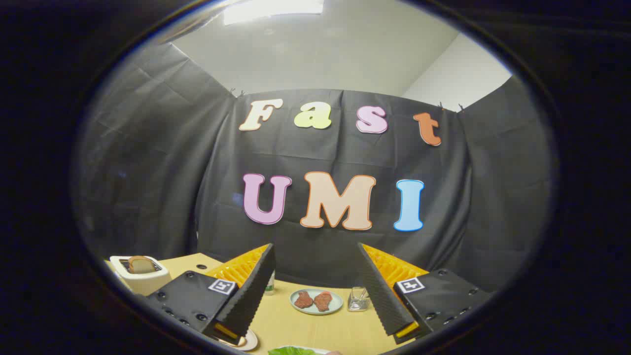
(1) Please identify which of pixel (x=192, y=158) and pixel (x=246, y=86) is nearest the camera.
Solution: pixel (x=192, y=158)
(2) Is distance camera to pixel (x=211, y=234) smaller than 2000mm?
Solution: Yes
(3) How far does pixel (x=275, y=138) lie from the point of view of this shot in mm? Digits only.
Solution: 905
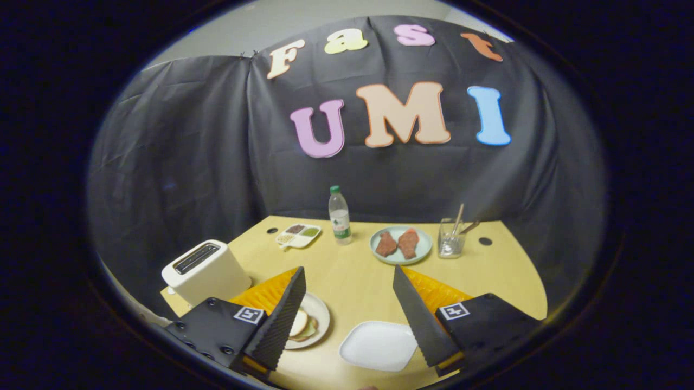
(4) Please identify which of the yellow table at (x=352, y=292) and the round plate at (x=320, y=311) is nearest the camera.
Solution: round plate
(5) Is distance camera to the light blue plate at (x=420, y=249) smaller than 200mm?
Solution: No
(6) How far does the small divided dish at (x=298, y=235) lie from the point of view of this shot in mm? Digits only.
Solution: 661
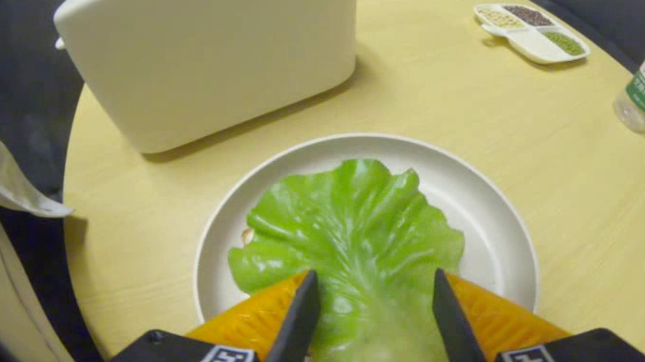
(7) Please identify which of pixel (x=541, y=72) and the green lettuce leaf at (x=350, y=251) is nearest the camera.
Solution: green lettuce leaf at (x=350, y=251)
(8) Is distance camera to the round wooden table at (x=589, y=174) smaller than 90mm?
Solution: No
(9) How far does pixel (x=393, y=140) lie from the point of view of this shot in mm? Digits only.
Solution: 203
